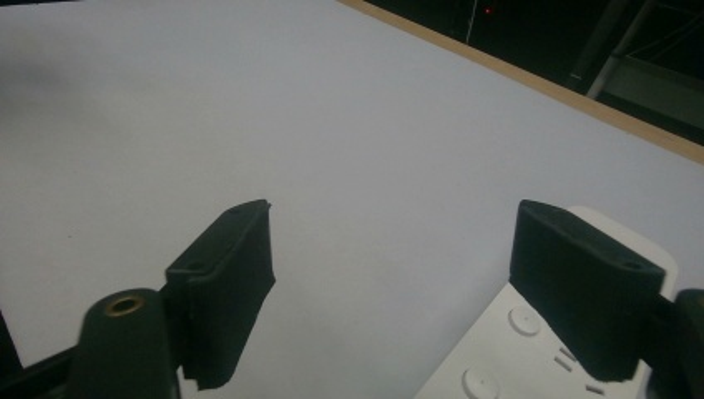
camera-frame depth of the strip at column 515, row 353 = 6 inches
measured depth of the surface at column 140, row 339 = 2 inches
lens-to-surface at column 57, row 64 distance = 14 inches
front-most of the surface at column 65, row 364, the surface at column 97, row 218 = the surface at column 65, row 364
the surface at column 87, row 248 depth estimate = 8 inches
